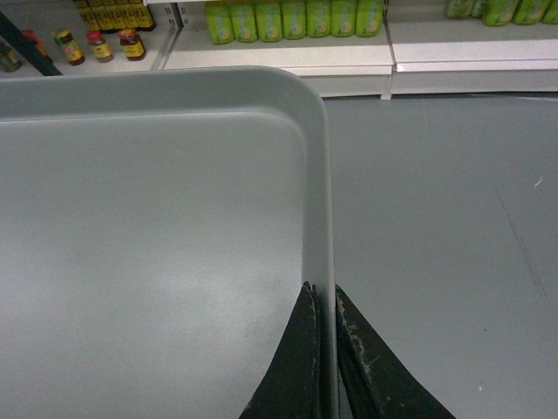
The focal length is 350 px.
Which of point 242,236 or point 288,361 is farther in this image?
point 242,236

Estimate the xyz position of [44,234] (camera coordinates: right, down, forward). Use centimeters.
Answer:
(-8.7, 0.6, 12.5)

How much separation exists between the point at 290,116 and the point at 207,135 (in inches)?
1.38

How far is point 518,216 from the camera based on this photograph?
1019 mm

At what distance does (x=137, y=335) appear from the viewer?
10.3 cm

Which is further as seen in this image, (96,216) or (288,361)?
(96,216)

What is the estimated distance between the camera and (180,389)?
9.5cm

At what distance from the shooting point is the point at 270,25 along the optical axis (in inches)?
53.09

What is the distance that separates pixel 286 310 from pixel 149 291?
0.147 ft

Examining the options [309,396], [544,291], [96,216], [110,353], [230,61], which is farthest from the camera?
[230,61]

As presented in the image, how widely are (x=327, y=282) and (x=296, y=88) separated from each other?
7.5 centimetres

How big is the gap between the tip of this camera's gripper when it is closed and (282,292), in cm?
1.0

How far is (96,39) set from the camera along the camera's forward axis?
1.34 meters

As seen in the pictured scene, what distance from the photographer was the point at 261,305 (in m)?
0.10

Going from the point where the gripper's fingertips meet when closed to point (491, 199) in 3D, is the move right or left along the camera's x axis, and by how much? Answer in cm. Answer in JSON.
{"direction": "right", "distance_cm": 62.4}

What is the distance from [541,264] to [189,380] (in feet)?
3.65

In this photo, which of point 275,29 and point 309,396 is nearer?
point 309,396

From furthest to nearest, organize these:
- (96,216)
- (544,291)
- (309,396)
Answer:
(544,291)
(96,216)
(309,396)

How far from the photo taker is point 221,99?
134 mm

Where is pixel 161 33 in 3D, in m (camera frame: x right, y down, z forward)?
(-0.546, -0.811, 1.535)

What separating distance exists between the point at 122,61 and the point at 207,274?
1579 mm

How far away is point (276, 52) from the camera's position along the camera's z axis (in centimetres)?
135.5

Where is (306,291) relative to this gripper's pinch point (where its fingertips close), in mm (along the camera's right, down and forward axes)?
(-3, -4, -12)

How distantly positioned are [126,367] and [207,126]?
92mm

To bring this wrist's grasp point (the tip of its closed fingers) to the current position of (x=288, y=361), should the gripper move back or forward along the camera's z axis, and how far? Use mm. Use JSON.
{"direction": "back", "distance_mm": 31}

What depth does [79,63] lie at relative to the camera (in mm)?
1423

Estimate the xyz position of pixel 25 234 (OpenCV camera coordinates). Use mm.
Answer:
(-93, 6, 125)
